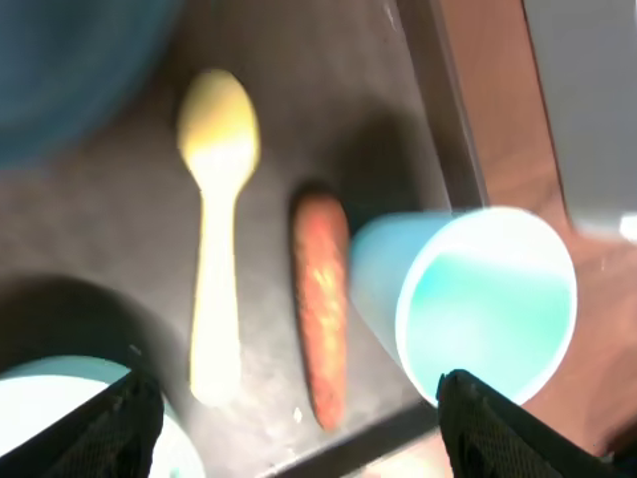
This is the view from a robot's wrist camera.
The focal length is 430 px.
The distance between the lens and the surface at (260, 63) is 204 mm.
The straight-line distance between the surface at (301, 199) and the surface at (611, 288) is 222 mm.
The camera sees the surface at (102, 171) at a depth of 190 mm.
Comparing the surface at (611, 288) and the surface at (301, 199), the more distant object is the surface at (611, 288).
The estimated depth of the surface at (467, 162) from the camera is 231 mm.
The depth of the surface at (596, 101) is 228 mm.
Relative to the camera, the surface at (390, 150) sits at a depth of 229 mm.
